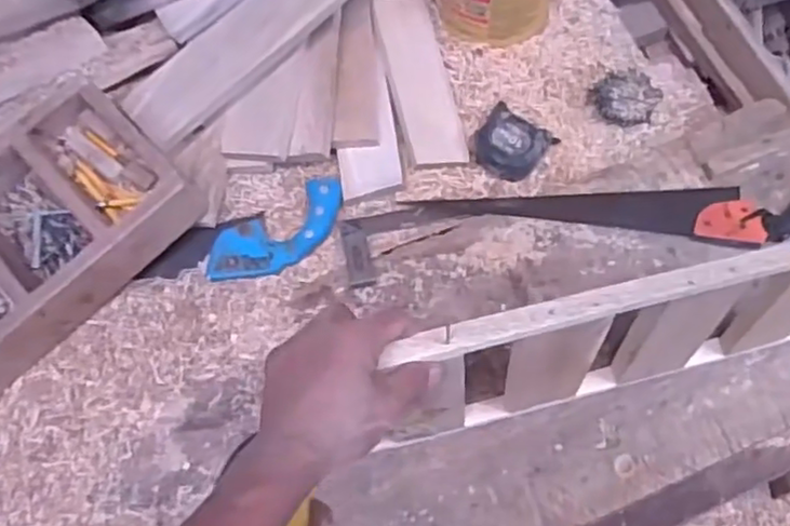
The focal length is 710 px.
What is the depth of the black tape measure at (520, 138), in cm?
87.8
